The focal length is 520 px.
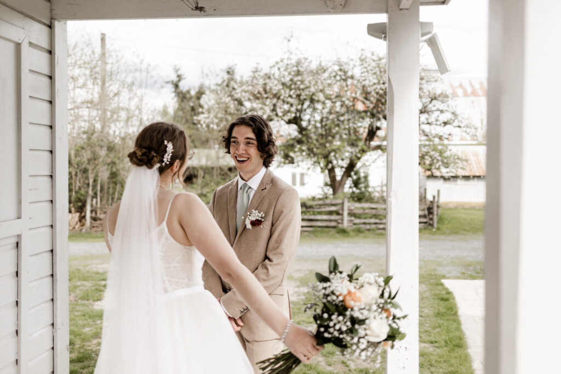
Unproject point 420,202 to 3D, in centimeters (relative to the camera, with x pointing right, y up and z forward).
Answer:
(291, -33, 1071)

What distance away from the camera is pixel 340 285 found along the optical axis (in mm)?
1938

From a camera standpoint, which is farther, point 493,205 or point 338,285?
point 338,285

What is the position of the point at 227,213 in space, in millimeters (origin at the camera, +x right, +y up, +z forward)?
(-318, -157, 3072)

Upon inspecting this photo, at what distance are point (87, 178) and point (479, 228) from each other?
8.19m

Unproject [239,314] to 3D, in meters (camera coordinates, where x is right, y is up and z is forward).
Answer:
(-0.23, -0.70, 2.85)

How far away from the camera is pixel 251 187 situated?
3.05m

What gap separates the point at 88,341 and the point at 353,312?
5.36 m

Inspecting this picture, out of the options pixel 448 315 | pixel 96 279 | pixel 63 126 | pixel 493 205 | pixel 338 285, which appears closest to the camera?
pixel 493 205

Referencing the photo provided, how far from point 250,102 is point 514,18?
9.77 meters

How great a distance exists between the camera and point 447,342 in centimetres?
647

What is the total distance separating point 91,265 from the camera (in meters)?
9.34

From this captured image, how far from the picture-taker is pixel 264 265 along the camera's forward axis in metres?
2.85

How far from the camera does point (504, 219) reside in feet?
4.32

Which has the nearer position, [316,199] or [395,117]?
[395,117]

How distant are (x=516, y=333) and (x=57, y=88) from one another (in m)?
3.18

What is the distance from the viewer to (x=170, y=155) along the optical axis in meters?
2.13

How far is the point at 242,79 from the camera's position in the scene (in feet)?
36.0

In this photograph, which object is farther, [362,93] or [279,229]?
[362,93]

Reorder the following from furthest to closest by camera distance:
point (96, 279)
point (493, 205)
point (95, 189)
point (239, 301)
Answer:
point (95, 189) → point (96, 279) → point (239, 301) → point (493, 205)

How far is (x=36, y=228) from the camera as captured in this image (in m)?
3.29

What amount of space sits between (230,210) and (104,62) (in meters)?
8.79

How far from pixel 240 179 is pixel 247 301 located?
1.15 meters
